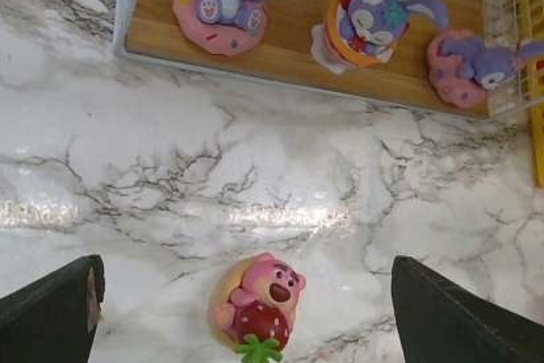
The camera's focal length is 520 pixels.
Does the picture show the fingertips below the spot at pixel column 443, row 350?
No.

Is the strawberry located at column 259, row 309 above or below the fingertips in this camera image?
In the camera image, the strawberry located at column 259, row 309 is below the fingertips.

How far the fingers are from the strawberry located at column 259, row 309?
Looks like 142 mm.

